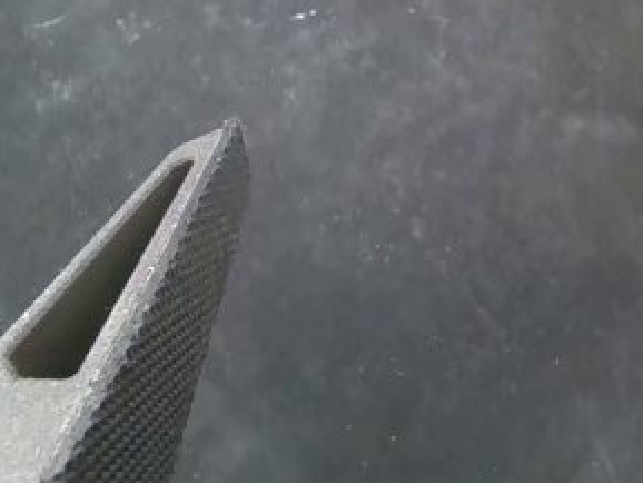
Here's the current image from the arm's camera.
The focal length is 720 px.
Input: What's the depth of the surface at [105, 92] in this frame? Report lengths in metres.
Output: 0.33
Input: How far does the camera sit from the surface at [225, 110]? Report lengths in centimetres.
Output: 31
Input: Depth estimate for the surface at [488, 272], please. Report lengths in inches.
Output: 10
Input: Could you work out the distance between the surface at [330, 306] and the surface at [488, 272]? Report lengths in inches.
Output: 2
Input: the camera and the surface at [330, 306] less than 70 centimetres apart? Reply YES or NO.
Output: YES
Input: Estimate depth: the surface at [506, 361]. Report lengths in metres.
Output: 0.24
